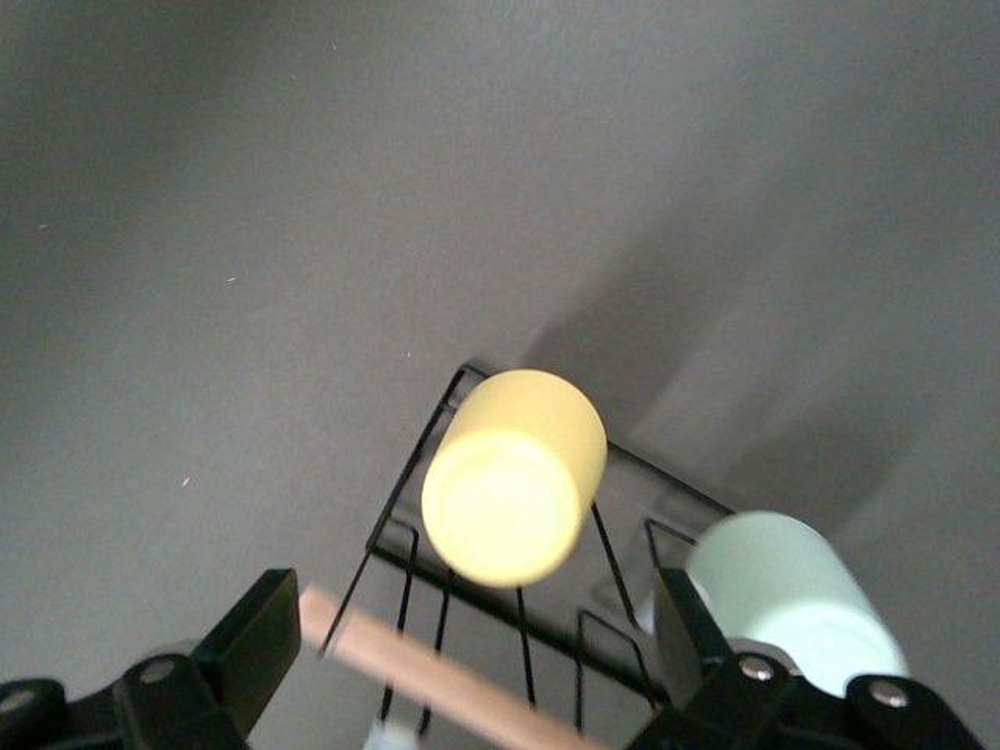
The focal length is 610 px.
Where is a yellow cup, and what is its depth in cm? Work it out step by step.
Location: (516, 469)
Edges: (442, 444), (586, 511)
Span in pixels = sqrt((586 - 442)^2 + (511 - 444)^2) = 159 px
Real span ≈ 5.7 cm
Depth = focal length * real span / span in pixels = 610 * 5.7 / 159 = 21.9 cm
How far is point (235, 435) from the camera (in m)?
0.363
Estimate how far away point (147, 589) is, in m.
0.383
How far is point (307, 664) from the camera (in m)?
0.391
